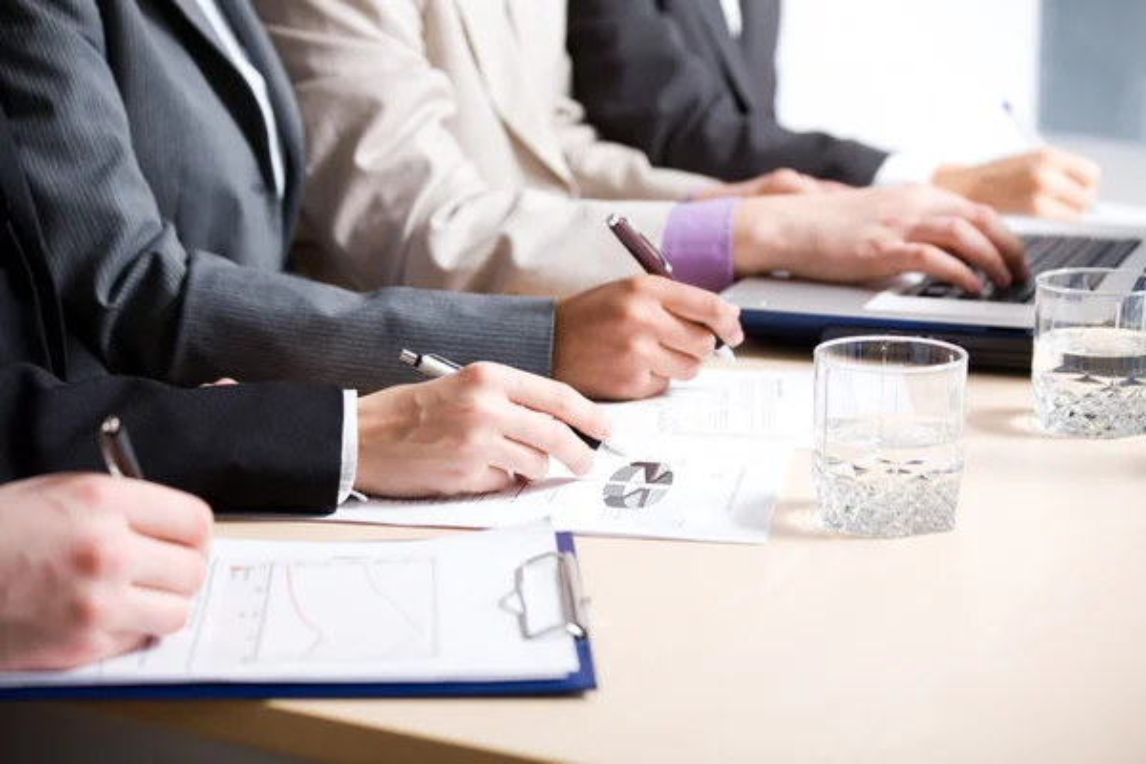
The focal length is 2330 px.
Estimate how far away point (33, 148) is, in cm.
124.8
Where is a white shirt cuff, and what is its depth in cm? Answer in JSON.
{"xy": [348, 445], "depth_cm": 110.3}
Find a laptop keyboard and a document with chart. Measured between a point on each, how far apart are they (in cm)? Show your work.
Laptop keyboard: at (1039, 264), depth ~ 146.9 cm
Document with chart: at (663, 468), depth ~ 114.8 cm
Difference in the image plane ~ 27.6 cm
Depth difference = 146.9 - 114.8 = 32.1 cm
Distance = sqrt(difference in the image plane**2 + depth difference**2) = sqrt(27.6**2 + 32.1**2) = 42.3 cm
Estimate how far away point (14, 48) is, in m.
1.248
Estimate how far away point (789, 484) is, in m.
1.133
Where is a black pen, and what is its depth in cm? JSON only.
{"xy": [451, 367], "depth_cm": 120.5}
